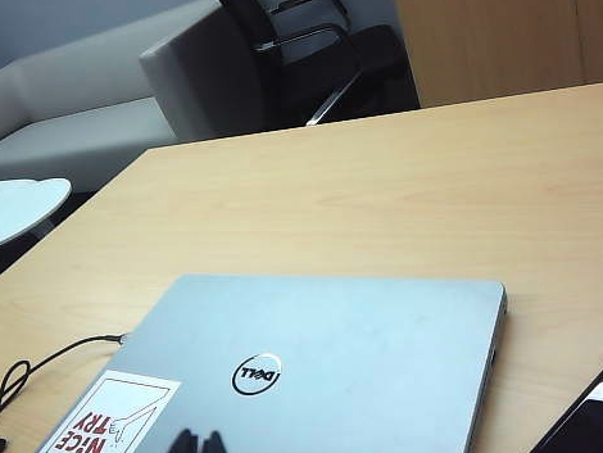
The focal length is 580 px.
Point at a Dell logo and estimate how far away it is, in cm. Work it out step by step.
Pixel: (257, 372)
Edges: (238, 392), (275, 355)
Apparent span = √((275 − 238)² + (392 − 355)²) = 52 px
True span ≈ 4.0 cm
Depth = focal length × true span / apparent span = 580 × 4.0 / 52 = 44.6 cm
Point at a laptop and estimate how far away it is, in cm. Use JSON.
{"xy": [340, 385], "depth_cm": 40.5}
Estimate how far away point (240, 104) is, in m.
2.480
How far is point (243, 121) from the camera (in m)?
2.492
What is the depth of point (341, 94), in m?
2.055
